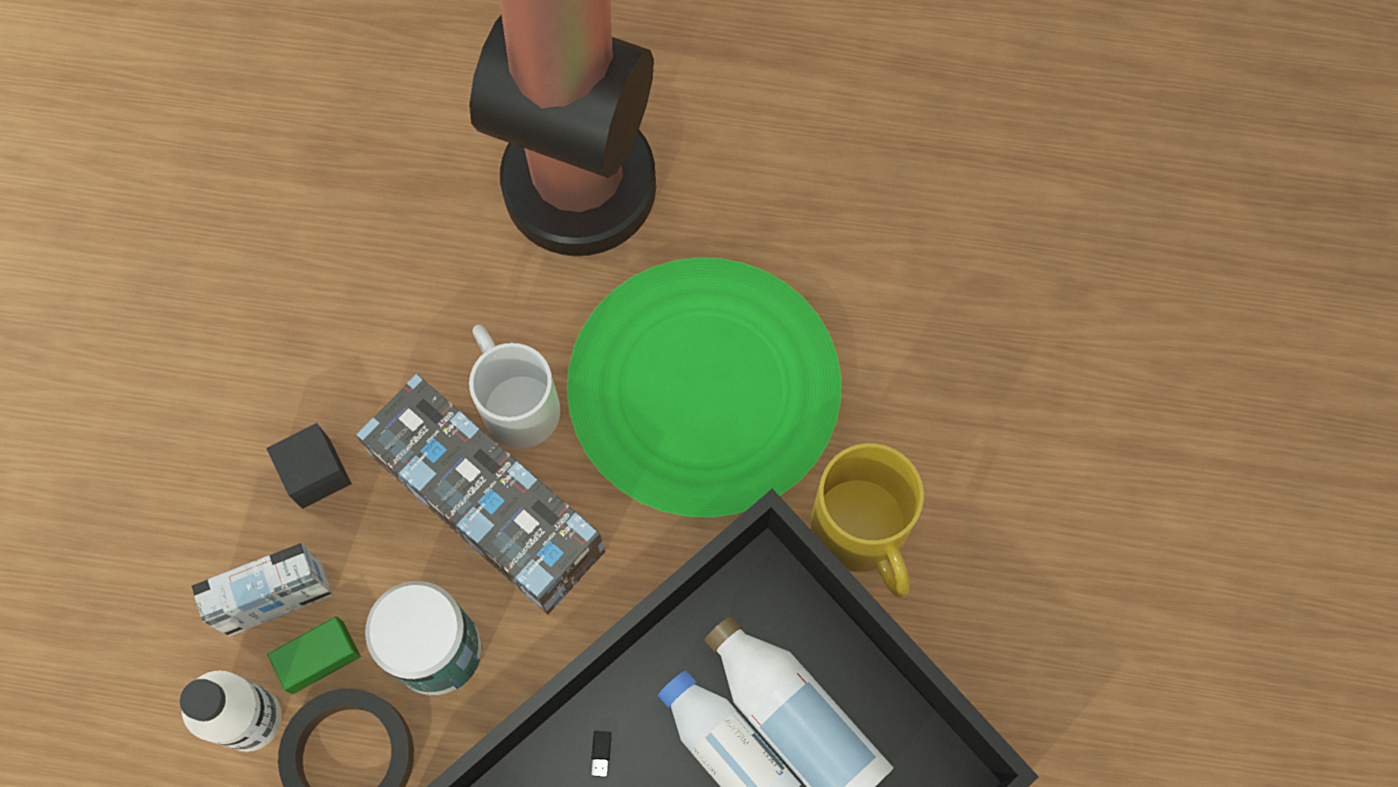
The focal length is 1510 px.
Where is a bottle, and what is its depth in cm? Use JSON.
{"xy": [795, 712], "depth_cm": 117.0}
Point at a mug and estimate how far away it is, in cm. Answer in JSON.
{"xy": [869, 510], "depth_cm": 128.1}
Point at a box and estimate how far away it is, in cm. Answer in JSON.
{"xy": [482, 493], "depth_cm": 121.9}
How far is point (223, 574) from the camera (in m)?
1.20
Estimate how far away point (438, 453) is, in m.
1.23
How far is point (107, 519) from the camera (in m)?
1.28
